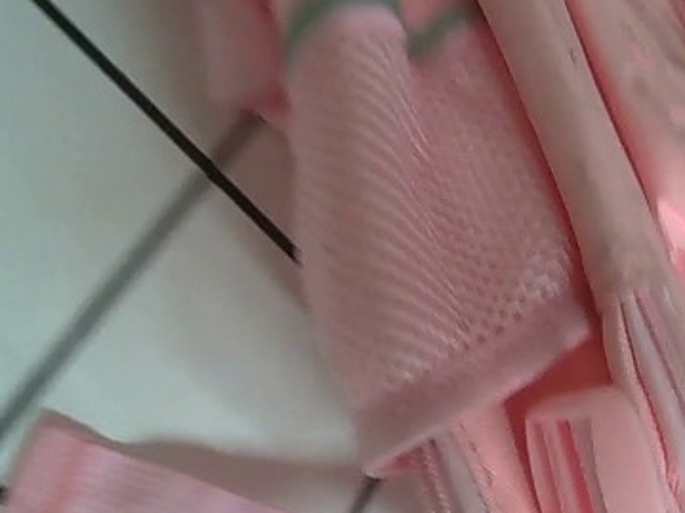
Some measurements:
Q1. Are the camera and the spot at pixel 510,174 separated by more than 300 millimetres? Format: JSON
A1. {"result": false}

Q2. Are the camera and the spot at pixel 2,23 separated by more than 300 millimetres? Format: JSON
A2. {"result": false}

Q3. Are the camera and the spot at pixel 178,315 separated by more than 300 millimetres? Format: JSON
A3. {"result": false}

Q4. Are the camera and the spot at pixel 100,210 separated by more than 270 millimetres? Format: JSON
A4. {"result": false}

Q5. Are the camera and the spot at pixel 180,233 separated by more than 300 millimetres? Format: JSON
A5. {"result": false}

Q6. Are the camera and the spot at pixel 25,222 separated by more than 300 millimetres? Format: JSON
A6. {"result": false}

